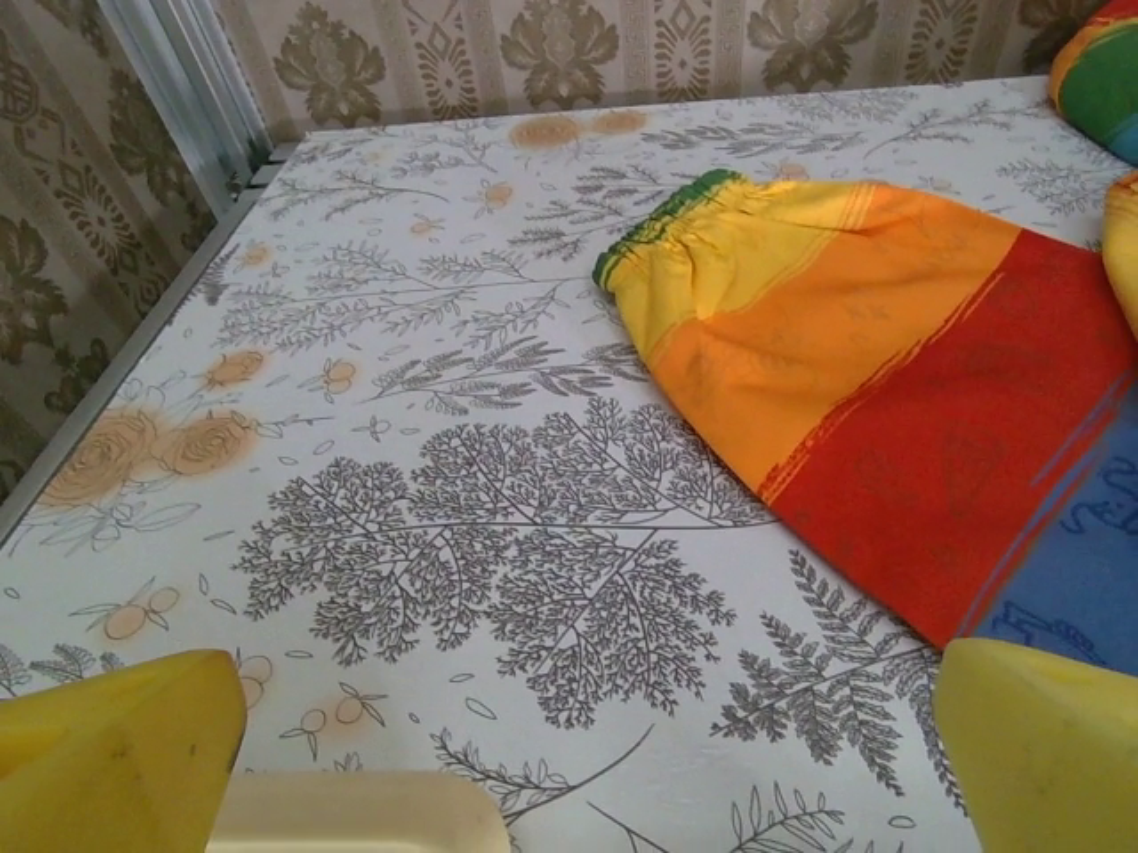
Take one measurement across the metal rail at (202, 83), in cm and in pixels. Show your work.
Real size ≈ 5.4 cm
Edges: (157, 109), (236, 65)
Apparent size = √((236 - 157)² + (109 - 65)²) = 90 px
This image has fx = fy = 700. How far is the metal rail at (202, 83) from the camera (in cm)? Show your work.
Distance = focal length · real size / apparent size = 700 · 5.4 / 90 = 42.0 cm
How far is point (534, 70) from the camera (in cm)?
40.9
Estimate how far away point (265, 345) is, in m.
0.276
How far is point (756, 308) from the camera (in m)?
0.249
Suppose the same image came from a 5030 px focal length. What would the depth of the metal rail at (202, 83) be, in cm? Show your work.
Distance = focal length · real size / apparent size = 5030 · 5.4 / 90 = 301.8 cm
